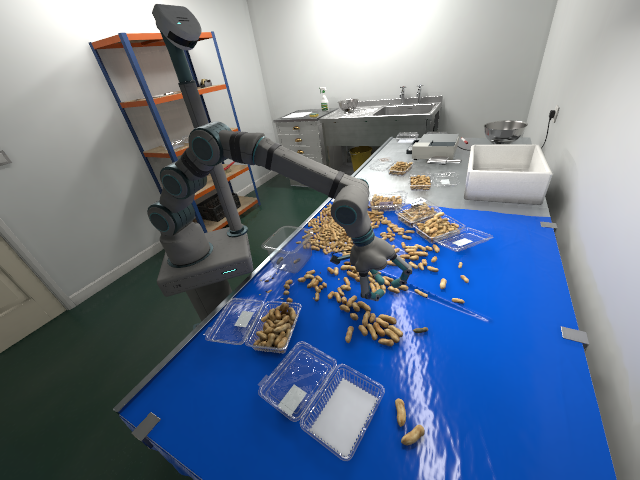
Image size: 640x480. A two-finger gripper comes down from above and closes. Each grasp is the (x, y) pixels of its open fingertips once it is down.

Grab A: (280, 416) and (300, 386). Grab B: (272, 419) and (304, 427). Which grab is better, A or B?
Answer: A

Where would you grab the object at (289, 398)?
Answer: [[278, 400], [309, 405]]

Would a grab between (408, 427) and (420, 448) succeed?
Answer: Yes

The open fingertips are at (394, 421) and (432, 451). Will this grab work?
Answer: No

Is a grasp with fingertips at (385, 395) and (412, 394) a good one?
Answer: No

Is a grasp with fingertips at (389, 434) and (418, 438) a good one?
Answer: No

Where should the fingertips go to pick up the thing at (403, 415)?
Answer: [[391, 413], [411, 414]]

